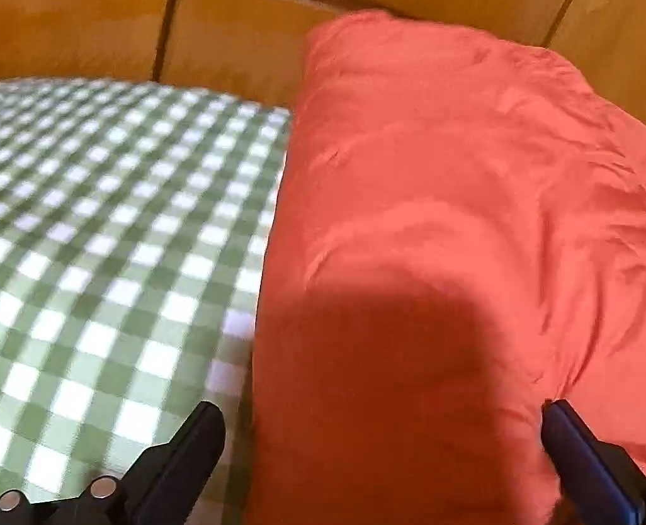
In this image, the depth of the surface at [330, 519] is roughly 7.7 cm.
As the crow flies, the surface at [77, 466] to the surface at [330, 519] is 10.3 cm.
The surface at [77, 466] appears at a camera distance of 11.0 cm.
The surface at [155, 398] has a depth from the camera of 14.3 cm.
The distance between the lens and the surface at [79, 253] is 18.8 cm.
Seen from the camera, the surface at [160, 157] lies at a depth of 27.7 cm.
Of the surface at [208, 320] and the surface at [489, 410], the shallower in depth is the surface at [489, 410].
